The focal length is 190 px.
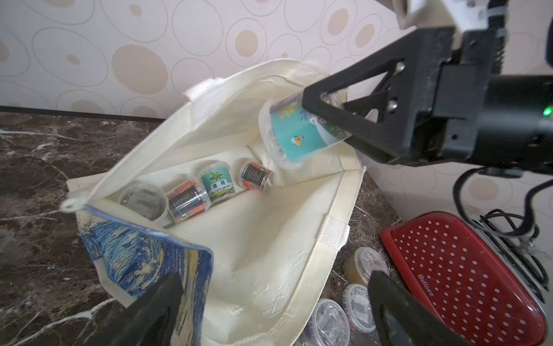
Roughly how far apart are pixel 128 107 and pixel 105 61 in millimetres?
102

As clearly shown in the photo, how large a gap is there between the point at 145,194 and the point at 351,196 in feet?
1.060

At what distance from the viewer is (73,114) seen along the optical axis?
1.375 ft

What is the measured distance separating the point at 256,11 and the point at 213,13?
0.095 metres

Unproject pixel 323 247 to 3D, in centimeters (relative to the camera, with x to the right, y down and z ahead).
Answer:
(6.7, 9.4, 26.2)

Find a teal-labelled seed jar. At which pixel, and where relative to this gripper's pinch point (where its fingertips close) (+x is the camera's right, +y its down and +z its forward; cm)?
(295, 131), offset (1.9, -8.3, 6.9)

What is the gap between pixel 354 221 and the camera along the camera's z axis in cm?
55.8

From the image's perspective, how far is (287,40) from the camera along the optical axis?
1.652 feet

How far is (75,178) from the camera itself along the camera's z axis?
13.55 inches

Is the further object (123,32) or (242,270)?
(123,32)

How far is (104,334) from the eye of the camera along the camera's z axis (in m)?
0.059

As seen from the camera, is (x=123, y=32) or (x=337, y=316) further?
(x=123, y=32)

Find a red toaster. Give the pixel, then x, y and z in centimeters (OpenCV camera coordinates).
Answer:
(448,270), at (37.5, 19.5, 41.3)

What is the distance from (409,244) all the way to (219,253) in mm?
454

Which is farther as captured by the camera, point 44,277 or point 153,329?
point 44,277

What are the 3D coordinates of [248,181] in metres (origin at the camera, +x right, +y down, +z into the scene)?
(-0.056, 0.017, 0.426)

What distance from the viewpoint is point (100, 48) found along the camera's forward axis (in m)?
0.381

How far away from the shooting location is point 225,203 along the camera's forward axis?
0.417 metres

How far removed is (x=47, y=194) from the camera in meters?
0.316
